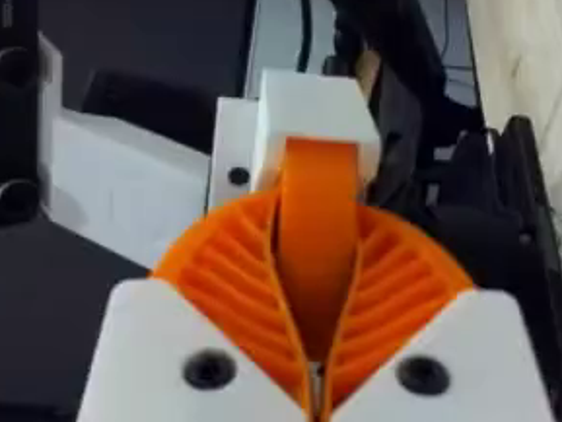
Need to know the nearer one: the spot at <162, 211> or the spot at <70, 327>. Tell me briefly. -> The spot at <162, 211> is in front.
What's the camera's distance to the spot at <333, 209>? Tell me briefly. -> Somewhere near 0.176 m.
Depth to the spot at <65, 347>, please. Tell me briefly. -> Around 2.274 m.
